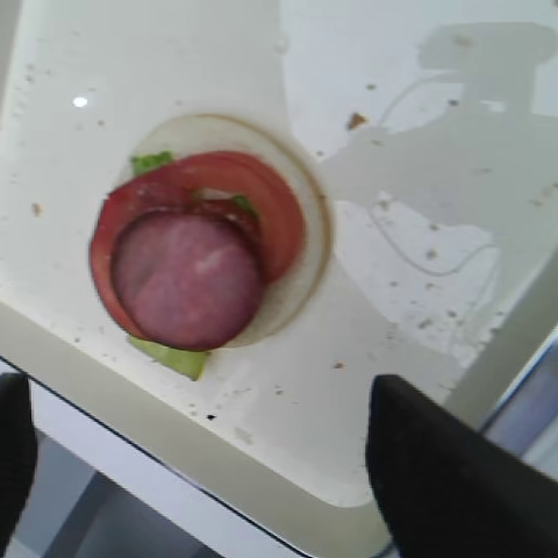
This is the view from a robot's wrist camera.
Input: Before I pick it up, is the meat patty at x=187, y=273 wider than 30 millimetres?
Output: Yes
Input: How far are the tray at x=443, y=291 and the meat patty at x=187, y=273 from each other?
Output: 93 millimetres or so.
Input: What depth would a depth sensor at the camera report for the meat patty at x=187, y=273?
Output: 207 millimetres, roughly.
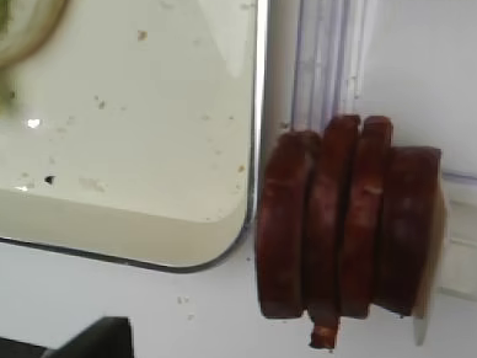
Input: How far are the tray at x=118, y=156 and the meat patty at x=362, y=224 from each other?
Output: 119 millimetres or so.
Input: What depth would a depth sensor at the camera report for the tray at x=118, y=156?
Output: 227 millimetres, roughly.
